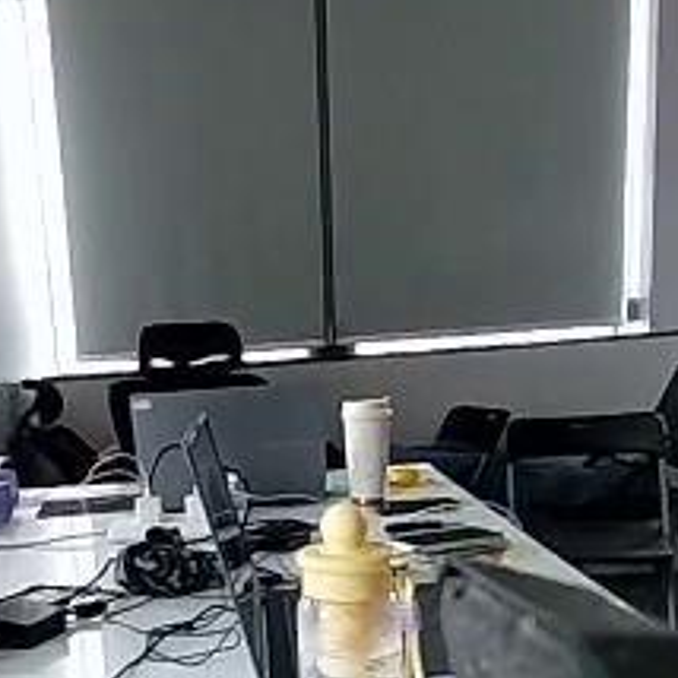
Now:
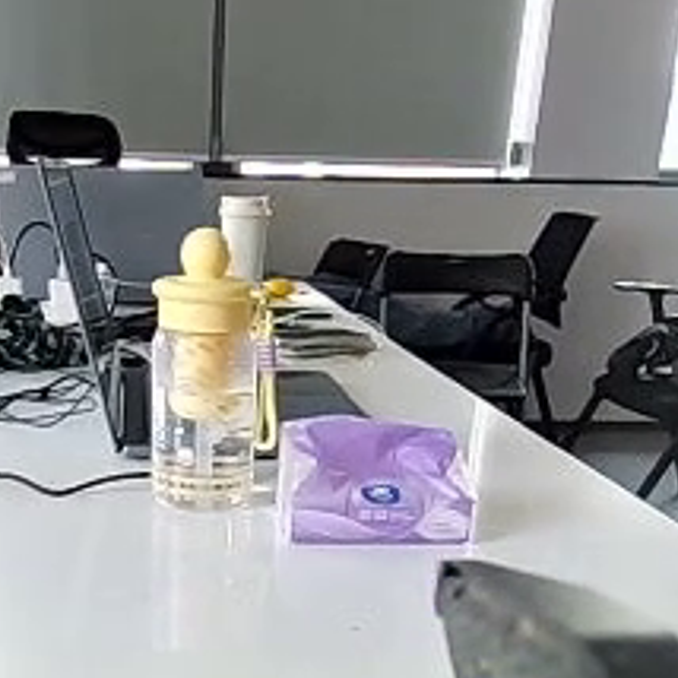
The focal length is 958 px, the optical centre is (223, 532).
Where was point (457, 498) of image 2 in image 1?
out of view
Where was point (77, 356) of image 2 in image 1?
[216, 578]
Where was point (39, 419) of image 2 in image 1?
[188, 658]
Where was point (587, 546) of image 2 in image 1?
out of view
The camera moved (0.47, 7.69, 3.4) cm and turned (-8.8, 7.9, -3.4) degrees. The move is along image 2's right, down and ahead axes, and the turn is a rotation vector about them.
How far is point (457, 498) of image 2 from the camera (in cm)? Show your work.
In image 1: out of view, so can't triangulate
Depth by eye ~ 61.1 cm
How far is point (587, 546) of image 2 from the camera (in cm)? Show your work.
In image 1: out of view, so can't triangulate
Depth by eye ~ 62.0 cm
